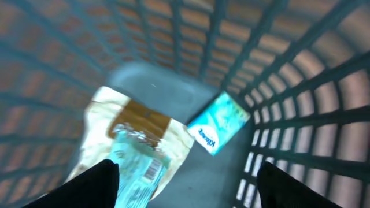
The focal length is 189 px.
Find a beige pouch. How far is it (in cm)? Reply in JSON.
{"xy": [129, 121], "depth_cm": 25.6}
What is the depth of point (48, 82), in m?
0.19
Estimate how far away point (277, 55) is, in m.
0.17
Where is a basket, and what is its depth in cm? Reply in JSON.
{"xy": [300, 86], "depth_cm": 16.9}
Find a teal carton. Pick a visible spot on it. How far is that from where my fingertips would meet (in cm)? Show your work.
Where the fingertips would meet: pixel (183, 170), depth ~ 9.5 cm
Teal carton: pixel (222, 130), depth ~ 25.2 cm
Forward = object depth - fingertip depth = 25.2 - 9.5 = 15.7 cm
Right of the fingertips ~ 5.1 cm
Down from the fingertips ~ 0.1 cm
Total distance = sqrt(forward**2 + right**2 + down**2) = sqrt(15.7**2 + 5.1**2 + 0.1**2) = 16.5 cm
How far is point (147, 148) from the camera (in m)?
0.24
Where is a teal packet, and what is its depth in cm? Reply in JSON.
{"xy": [136, 167], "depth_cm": 22.6}
